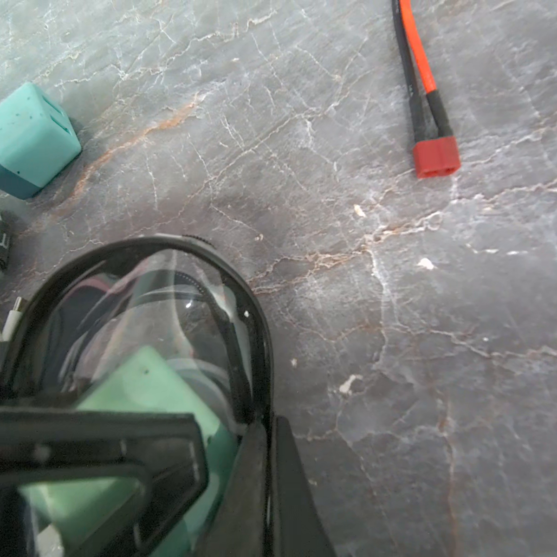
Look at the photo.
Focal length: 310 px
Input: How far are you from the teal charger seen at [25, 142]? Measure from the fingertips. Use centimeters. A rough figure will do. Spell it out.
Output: Eighteen centimetres
